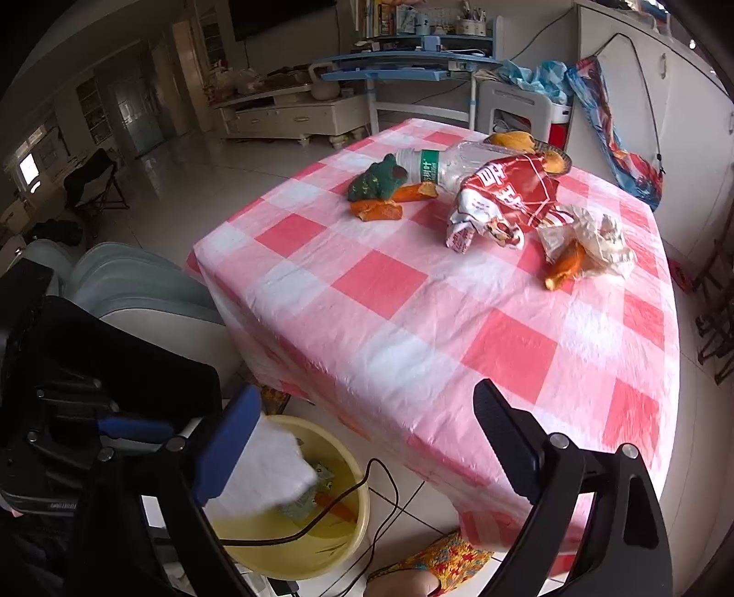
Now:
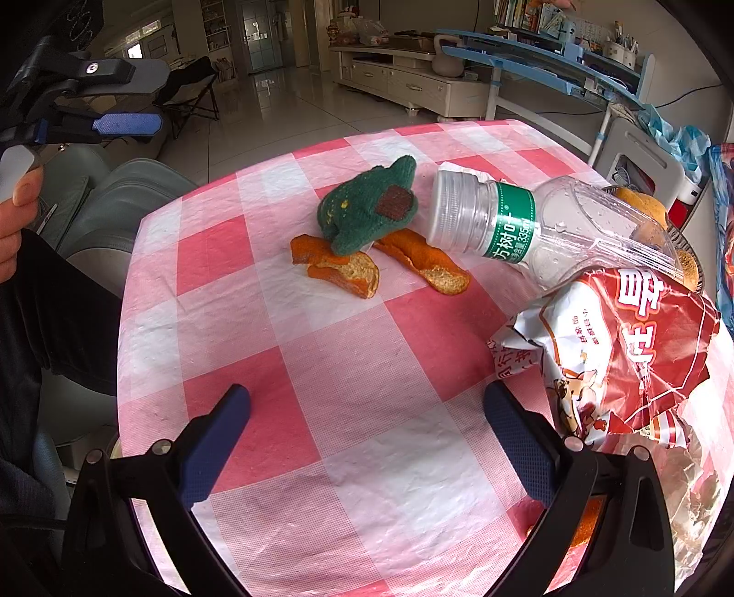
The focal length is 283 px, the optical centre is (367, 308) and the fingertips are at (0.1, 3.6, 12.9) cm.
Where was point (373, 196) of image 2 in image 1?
[387, 173]
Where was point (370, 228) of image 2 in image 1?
[394, 184]
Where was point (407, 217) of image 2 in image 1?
[406, 176]
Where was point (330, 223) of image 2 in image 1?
[368, 192]
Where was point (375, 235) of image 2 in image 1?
[397, 187]
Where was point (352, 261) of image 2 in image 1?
[388, 205]
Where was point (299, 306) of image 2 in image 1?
[371, 233]
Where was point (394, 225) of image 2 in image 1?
[402, 180]
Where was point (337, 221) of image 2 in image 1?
[374, 188]
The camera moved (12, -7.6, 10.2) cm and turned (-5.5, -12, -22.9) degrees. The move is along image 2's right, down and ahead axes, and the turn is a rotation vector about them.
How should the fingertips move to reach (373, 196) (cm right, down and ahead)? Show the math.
In image 1: (387, 173)
Lens distortion: too large to triangulate
Depth ≈ 12.3 cm
Right of the camera ≈ 0.3 cm
Down from the camera ≈ -5.1 cm
From the fingertips = (right, down, depth) - fingertips = (0.3, -5.1, 12.3) - (0.1, 3.6, 12.9) = (0.2, -8.7, -0.6) cm
Between the fingers? no
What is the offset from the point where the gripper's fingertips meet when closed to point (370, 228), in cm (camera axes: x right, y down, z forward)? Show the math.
In image 1: (394, 184)
Lens distortion: too large to triangulate
Depth ≈ 12.2 cm
Right of the camera = (x - centre x) · depth / focal length = (370 - 367) · 12.2 / 283 = 0.1 cm
Down from the camera = (y - centre y) · depth / focal length = (228 - 308) · 12.2 / 283 = -3.4 cm
From the fingertips = (right, down, depth) - fingertips = (0.1, -3.4, 12.2) - (0.1, 3.6, 12.9) = (0.0, -7.0, -0.7) cm
Between the fingers? no
